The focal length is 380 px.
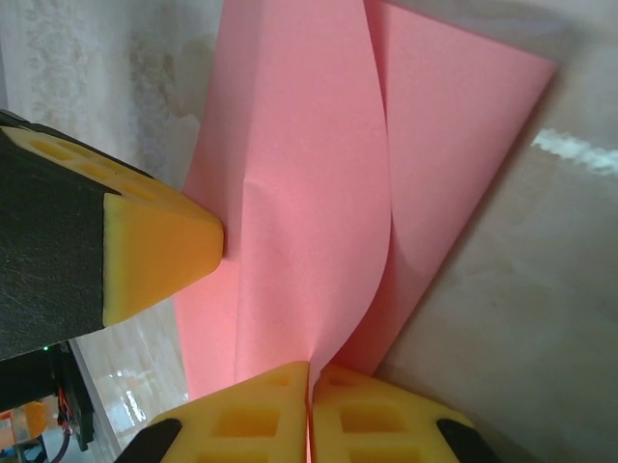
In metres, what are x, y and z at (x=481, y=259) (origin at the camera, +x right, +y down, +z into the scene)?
(0.028, 0.004, 0.062)

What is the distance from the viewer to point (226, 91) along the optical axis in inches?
4.03

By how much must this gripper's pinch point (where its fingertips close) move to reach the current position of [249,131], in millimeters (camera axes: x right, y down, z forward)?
(-16, -62, 2)

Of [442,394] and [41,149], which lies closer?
[442,394]

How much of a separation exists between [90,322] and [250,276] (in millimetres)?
39

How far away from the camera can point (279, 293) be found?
0.095 m

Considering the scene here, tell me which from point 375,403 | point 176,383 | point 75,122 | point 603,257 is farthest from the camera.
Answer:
point 75,122

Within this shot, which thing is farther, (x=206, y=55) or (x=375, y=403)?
(x=206, y=55)

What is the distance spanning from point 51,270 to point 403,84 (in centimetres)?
8.1

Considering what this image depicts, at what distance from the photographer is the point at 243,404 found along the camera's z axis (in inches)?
2.74

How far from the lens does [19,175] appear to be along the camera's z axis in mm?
80

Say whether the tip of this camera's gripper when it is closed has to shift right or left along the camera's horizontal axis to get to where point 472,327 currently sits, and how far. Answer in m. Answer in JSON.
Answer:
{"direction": "right", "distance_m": 0.027}

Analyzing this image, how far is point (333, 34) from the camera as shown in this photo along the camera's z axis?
2.85 inches

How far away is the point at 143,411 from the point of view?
0.222 metres

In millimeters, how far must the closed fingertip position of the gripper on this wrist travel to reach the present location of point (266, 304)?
22

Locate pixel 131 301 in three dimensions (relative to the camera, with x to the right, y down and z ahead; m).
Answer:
(-0.044, 0.016, 0.093)

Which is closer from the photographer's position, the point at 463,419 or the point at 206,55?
the point at 463,419

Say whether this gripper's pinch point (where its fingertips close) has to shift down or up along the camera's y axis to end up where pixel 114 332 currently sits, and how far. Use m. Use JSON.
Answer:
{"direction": "down", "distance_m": 0.028}

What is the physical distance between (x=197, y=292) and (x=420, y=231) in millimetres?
94

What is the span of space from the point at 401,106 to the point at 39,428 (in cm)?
87.4

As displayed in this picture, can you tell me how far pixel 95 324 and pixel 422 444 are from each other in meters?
0.075

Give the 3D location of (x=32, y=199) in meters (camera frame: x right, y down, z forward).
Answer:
(-0.059, -0.008, 0.079)

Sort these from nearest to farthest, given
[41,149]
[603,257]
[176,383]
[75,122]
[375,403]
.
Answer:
[603,257], [375,403], [41,149], [176,383], [75,122]

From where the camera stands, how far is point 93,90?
20.8cm

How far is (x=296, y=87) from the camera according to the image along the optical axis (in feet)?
0.268

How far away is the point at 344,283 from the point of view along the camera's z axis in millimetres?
79

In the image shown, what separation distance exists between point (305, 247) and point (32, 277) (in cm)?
5.9
